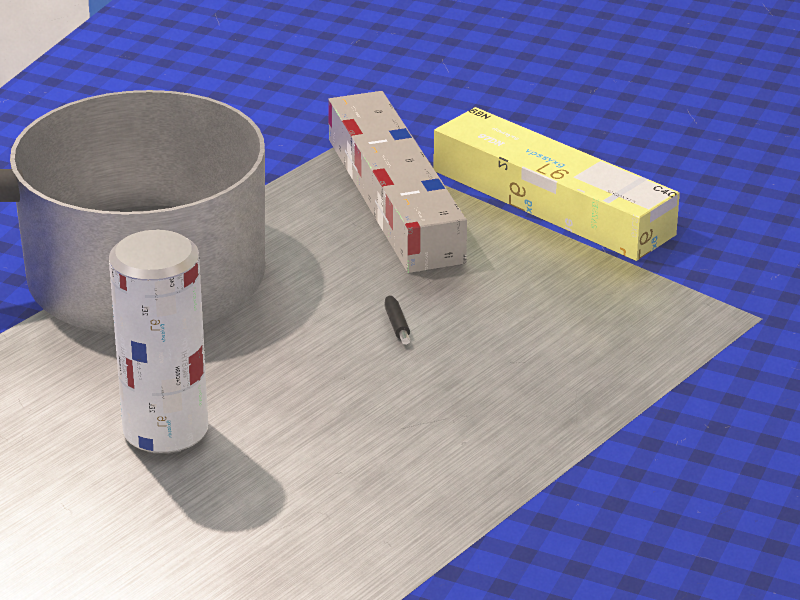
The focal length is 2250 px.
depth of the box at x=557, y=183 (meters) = 1.59
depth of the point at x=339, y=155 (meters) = 1.69
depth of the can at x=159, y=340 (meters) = 1.33
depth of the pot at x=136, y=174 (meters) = 1.61
